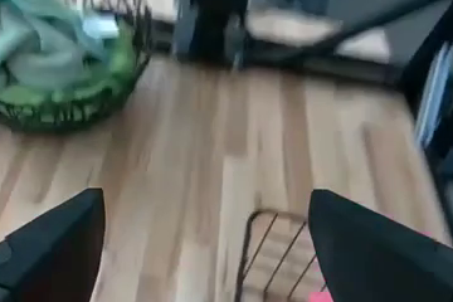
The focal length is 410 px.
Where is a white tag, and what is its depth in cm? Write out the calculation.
Pixel: (101, 28)
Opposite edges: (83, 27), (118, 27)
Size in the image = 118 - 83 = 35 px
Actual size: about 4.8 cm
Distance = focal length * actual size / size in the image = 410 * 4.8 / 35 = 56.2 cm
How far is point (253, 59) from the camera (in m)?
0.714
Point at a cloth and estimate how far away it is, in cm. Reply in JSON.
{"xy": [16, 40], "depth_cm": 51.6}
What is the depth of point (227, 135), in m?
0.619
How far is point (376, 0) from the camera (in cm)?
255.9
